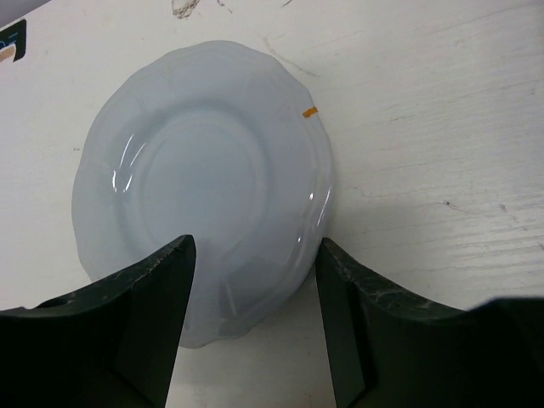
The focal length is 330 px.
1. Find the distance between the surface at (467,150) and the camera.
Maybe 0.134 metres.
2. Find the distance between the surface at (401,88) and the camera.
Maybe 0.148 metres.
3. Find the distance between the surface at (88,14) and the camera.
Maybe 0.238 metres.
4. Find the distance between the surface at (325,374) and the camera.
Maybe 0.144 metres.
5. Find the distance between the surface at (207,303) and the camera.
Maybe 0.165 metres.
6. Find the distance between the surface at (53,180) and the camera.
Maybe 0.229 metres.
